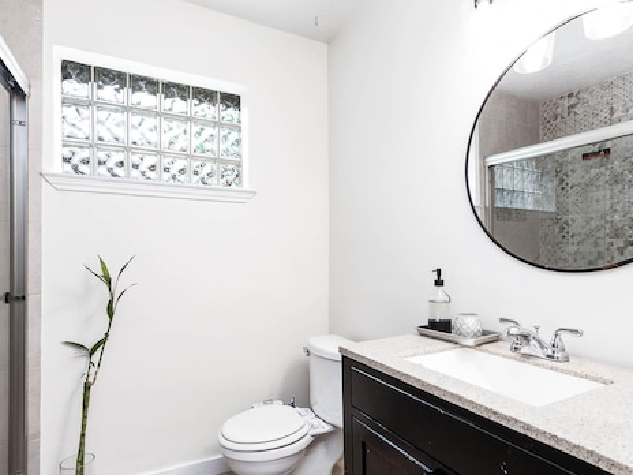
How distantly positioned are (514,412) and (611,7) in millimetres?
1151

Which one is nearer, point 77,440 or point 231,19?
point 77,440

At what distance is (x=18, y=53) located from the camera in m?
1.78

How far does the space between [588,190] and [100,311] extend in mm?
2100

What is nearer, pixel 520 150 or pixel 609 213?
pixel 609 213

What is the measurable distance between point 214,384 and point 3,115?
161cm

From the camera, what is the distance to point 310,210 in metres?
2.45

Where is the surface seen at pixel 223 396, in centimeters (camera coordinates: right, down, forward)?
(-53, 91, 213)

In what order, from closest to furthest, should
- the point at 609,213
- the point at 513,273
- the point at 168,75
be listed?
the point at 609,213, the point at 513,273, the point at 168,75

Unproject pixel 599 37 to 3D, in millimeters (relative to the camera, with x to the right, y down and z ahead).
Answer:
(830, -584, 1118)

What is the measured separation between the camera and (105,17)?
196 cm

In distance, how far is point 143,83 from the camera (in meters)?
2.13

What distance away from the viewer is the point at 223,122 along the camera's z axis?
2.31m

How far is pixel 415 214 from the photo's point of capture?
1768 millimetres

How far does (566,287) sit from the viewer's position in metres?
1.17

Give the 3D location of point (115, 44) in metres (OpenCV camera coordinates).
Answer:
(-1.03, -0.99, 1.98)

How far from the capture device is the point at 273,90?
2.36 metres

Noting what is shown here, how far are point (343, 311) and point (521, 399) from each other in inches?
51.4

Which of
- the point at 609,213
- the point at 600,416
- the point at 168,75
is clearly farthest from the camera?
the point at 168,75

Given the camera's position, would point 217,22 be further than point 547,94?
Yes

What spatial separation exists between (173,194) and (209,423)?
4.22ft

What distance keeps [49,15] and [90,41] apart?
0.61ft

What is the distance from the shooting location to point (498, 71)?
1395 mm
